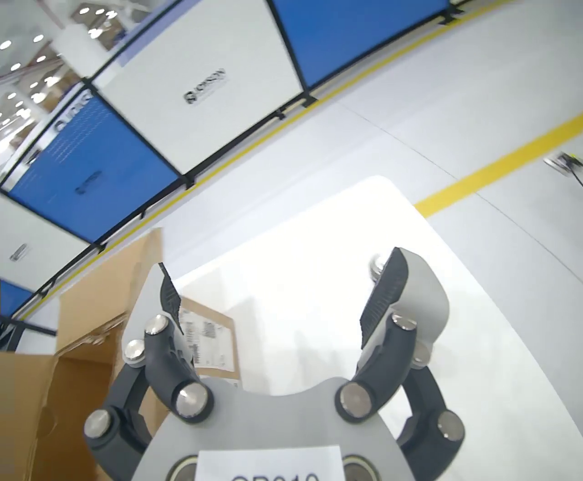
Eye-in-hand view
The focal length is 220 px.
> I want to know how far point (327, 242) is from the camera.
0.422 m
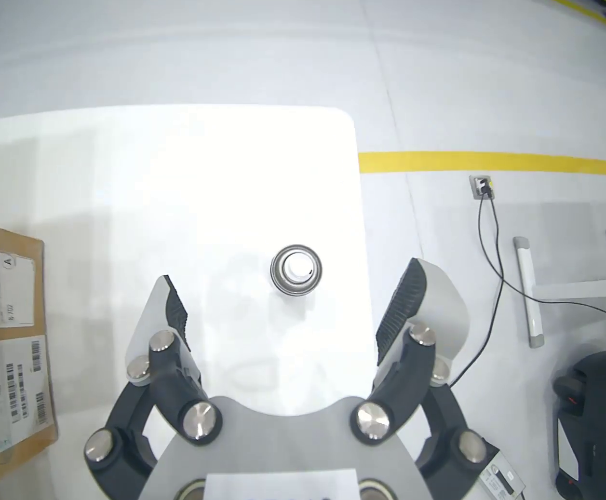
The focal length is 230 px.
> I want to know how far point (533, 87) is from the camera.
1.321 m
